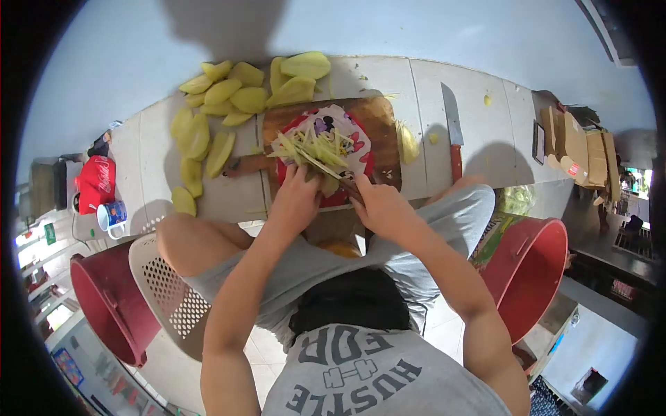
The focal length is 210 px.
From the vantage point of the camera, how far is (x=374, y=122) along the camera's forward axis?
43.8 centimetres

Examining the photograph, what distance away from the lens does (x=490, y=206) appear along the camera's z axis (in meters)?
0.38

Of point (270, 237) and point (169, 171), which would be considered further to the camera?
point (169, 171)

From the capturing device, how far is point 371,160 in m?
0.45

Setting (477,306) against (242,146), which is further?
(242,146)

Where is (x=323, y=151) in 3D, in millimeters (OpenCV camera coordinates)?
(-38, -113, 425)

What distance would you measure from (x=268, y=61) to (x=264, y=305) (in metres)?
0.53

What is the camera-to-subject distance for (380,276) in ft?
1.42

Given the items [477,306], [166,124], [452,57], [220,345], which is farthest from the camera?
[452,57]

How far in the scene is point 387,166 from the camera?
46.0 centimetres

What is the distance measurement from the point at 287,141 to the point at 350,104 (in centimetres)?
15.7

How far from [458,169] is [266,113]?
1.621ft

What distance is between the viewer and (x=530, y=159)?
566 mm

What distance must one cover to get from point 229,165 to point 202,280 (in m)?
0.26

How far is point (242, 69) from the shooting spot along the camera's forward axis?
391mm

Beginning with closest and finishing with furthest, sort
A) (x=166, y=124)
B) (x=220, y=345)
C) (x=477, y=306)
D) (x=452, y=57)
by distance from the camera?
(x=220, y=345)
(x=477, y=306)
(x=166, y=124)
(x=452, y=57)

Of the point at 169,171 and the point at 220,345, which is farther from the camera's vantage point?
the point at 169,171

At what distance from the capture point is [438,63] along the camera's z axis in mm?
459

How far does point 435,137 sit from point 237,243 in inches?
20.93

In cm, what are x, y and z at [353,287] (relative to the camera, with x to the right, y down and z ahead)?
(2.3, 16.2, 40.4)

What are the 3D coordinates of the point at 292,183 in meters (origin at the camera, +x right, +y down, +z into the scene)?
(-0.082, -0.038, 0.348)

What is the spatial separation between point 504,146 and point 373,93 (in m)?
0.46

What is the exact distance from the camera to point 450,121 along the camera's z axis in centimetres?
48.9
